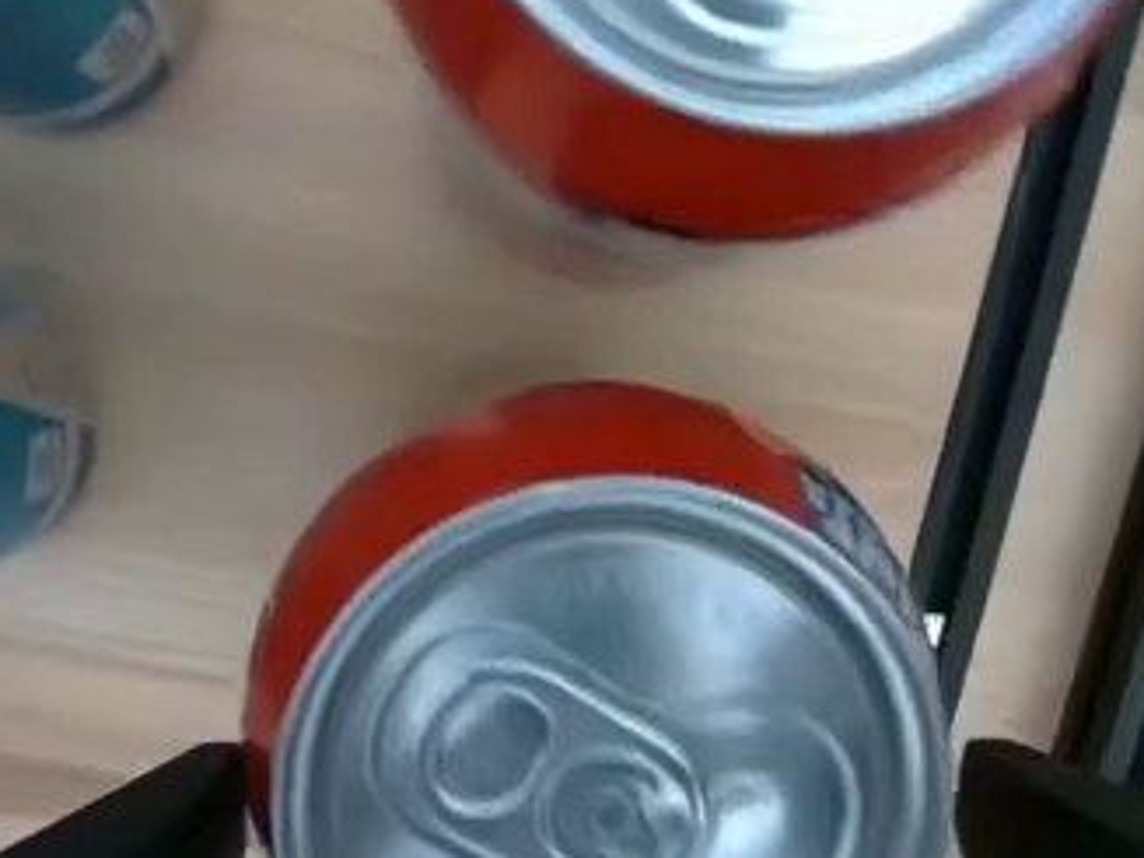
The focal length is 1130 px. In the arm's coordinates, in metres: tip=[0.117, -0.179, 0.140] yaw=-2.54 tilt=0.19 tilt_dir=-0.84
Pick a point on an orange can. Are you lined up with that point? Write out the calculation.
Orange can: at (603, 786)
Where the gripper would land: (618, 781)
Offset right in the image ≈ -0.002 m
Offset up in the image ≈ 0.003 m
Image right, in the arm's axes = (cos(yaw), sin(yaw)) = (cos(-2.54), sin(-2.54)) = (-0.824, -0.566)
Image up, in the arm's axes = (-sin(yaw), cos(yaw)) = (0.566, -0.824)
Move = offset right × image right + offset up × image up = -0.002 × (-0.824, -0.566) + 0.003 × (0.566, -0.824) = (0.003, -0.001) m
New position = tip + move = (0.117, -0.179) + (0.003, -0.001) = (0.120, -0.180) m
Length of the move = √(0.003² + (-0.001)²) = 0.003 m
Lined up (within 0.02 m)? 0.003 < 0.02, so yes
